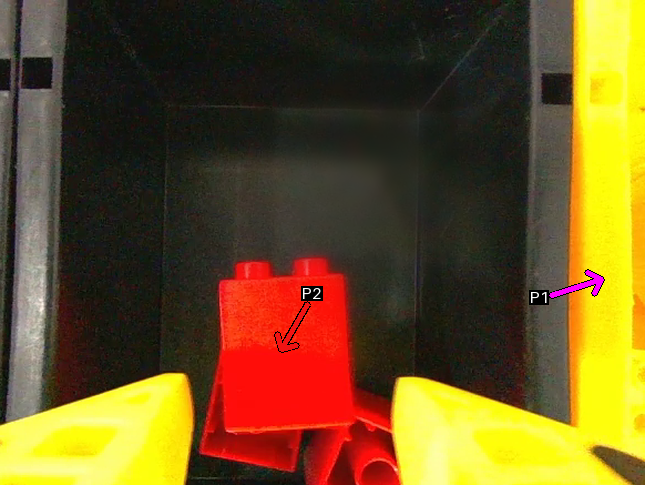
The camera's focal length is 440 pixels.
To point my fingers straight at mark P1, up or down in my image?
up
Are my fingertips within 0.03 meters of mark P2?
Yes.
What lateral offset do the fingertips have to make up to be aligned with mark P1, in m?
0.065 right
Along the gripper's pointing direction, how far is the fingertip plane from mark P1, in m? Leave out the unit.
0.011
